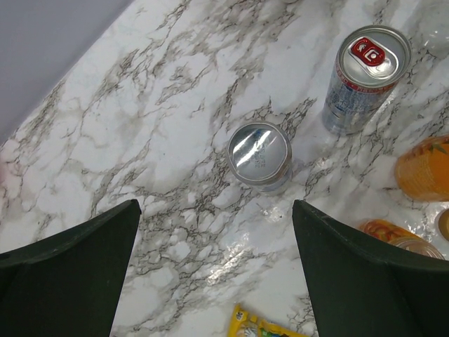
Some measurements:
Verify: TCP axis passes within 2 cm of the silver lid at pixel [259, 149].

nope

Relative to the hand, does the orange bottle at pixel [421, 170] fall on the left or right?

right

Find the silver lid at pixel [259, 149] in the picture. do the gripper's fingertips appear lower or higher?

lower

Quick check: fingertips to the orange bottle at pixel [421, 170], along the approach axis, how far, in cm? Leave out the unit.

7.8

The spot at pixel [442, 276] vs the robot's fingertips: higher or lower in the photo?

lower

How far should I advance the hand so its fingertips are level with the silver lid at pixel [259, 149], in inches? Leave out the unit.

2.7

